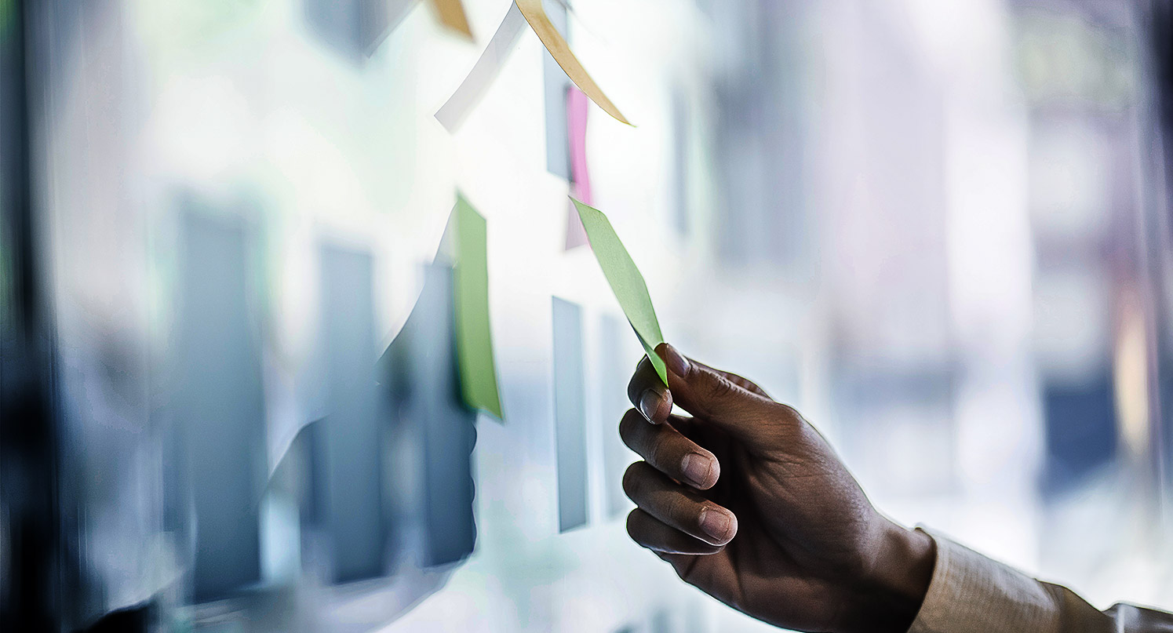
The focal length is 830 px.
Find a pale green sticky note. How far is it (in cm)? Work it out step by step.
Pixel: (474, 311)
Opposite edges: (462, 196), (481, 409)
Size in pixels = sqrt((481 - 462)**2 + (409 - 196)**2) = 214 px
Real size ~ 8.0 cm
Distance = focal length * real size / size in pixels = 830 * 8.0 / 214 = 31.0 cm
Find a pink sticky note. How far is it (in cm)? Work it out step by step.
Pixel: (577, 163)
Opposite edges: (577, 88), (577, 245)
Size in pixels = 245 - 88 = 157 px
Real size ~ 6.6 cm
Distance = focal length * real size / size in pixels = 830 * 6.6 / 157 = 34.9 cm
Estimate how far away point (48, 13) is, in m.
0.234
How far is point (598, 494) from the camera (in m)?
0.357
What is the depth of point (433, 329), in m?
0.299
